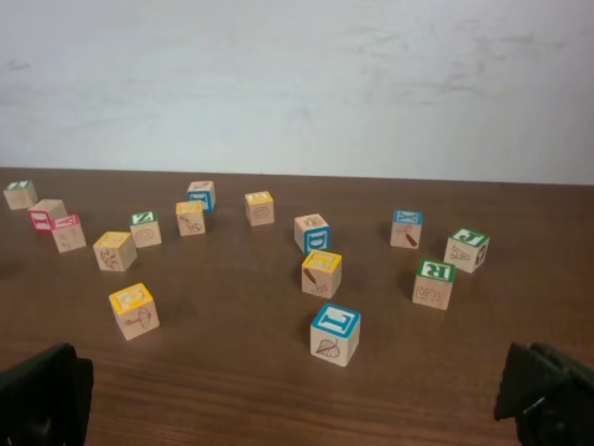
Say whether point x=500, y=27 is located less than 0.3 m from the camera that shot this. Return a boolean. False
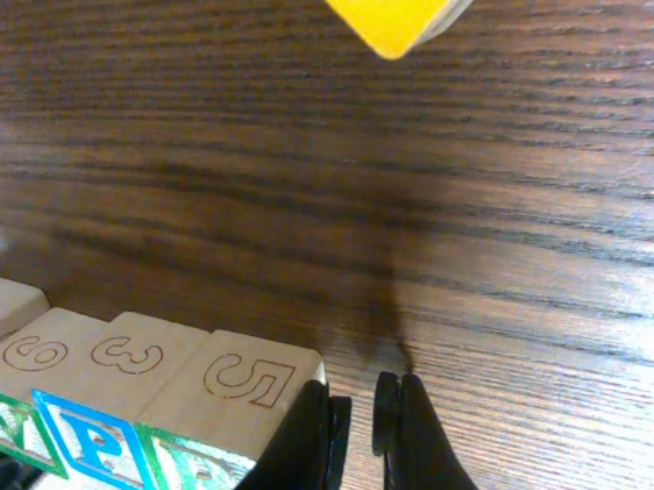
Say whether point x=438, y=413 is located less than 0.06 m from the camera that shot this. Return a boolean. False
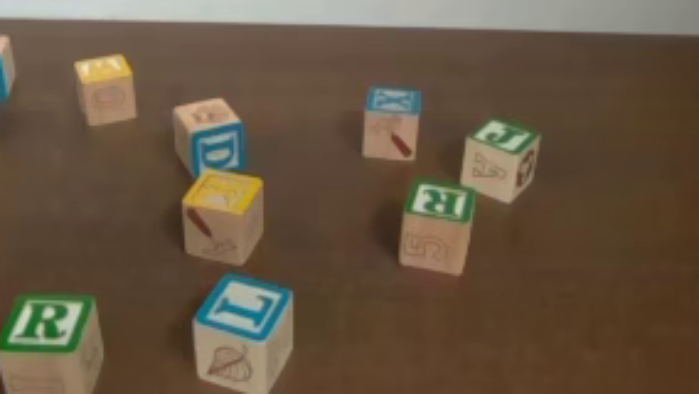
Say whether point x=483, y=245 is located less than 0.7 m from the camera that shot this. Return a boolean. True
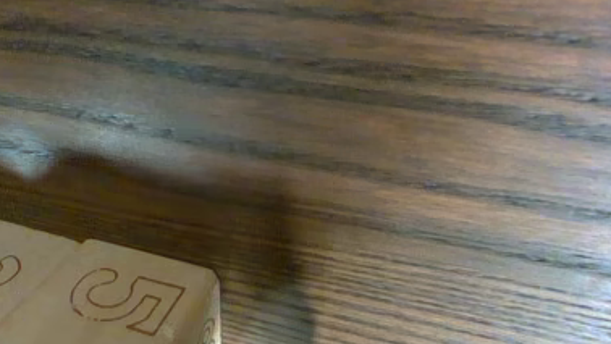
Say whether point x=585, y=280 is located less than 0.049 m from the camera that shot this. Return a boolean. False
